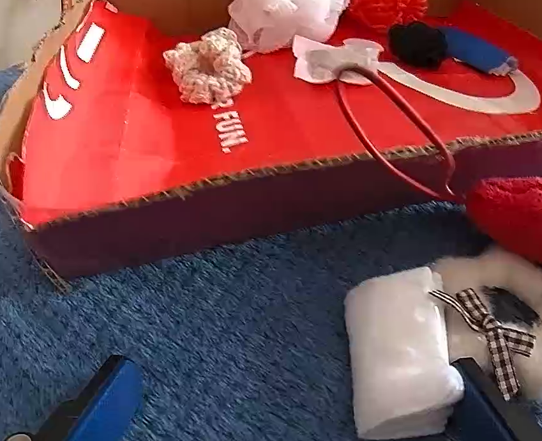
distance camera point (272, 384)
0.108 m, roughly.
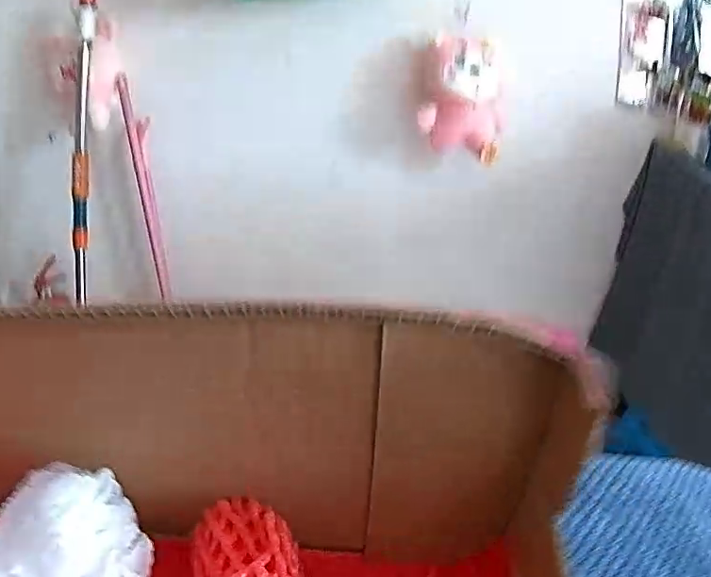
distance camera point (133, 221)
1.249 m, roughly.
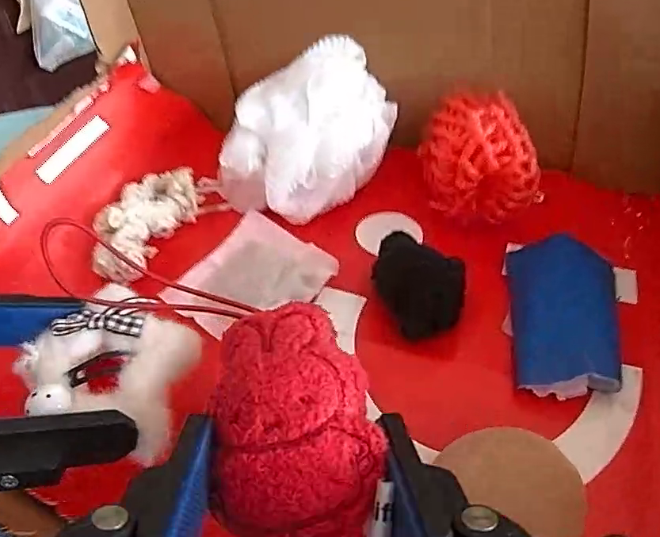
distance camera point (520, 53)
0.213 m, roughly.
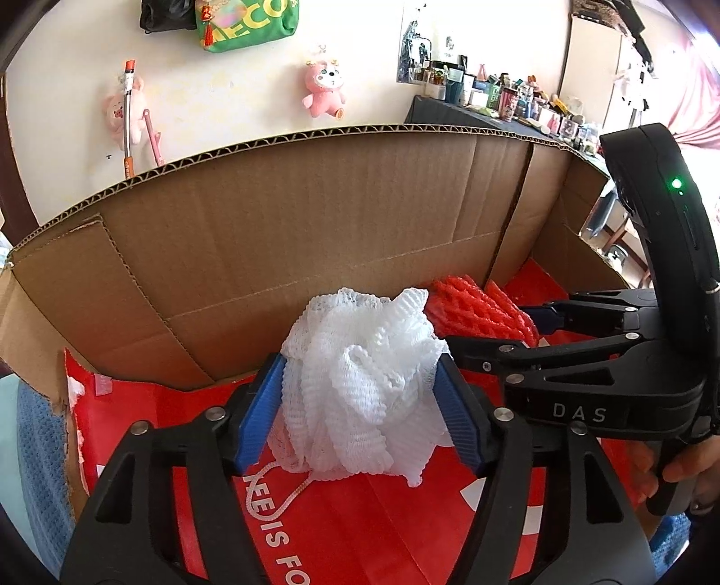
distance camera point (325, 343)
0.111 m, roughly.
